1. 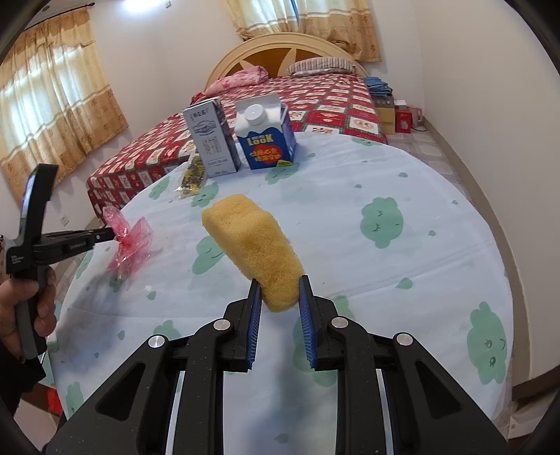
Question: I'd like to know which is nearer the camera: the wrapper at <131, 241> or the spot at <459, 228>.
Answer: the spot at <459, 228>

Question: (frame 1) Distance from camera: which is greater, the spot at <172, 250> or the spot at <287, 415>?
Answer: the spot at <172, 250>

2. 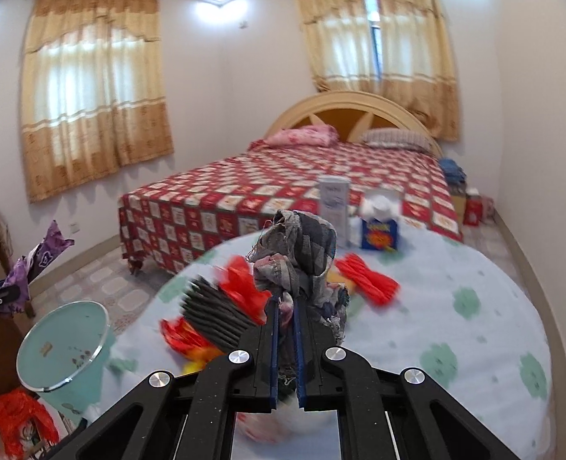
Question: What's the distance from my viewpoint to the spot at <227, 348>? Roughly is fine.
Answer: 18 cm

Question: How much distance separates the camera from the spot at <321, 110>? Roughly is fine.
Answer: 247 cm

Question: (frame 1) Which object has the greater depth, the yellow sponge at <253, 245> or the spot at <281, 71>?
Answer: the spot at <281, 71>

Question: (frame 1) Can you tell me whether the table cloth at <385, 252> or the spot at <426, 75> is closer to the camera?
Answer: the table cloth at <385, 252>

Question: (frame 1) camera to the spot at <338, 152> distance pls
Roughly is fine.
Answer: 31 cm

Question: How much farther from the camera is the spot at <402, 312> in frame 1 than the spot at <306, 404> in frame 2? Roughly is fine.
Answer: 7 cm

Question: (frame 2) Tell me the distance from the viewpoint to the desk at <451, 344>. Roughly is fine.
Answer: 23 cm

